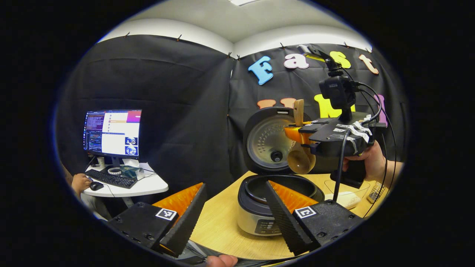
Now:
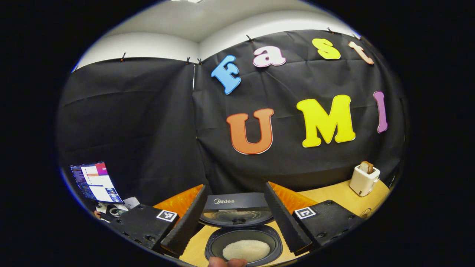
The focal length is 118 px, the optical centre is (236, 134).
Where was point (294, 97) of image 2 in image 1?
[312, 92]
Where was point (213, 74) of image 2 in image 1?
[250, 68]
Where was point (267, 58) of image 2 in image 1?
[295, 62]
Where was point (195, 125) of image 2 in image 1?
[227, 105]
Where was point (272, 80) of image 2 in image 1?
[297, 78]
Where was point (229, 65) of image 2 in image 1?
[264, 63]
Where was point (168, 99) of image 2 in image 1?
[210, 79]
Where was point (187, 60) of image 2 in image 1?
[229, 54]
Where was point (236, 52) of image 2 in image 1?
[271, 55]
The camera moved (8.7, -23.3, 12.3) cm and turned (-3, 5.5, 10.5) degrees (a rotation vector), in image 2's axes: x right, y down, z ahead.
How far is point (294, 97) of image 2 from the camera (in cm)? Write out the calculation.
Same point in image 1: (312, 92)
Lens distortion: too large to triangulate
Estimated depth ≈ 54.7 cm
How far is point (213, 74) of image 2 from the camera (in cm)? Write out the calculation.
Same point in image 1: (250, 68)
Lens distortion: too large to triangulate
Estimated depth ≈ 79.8 cm
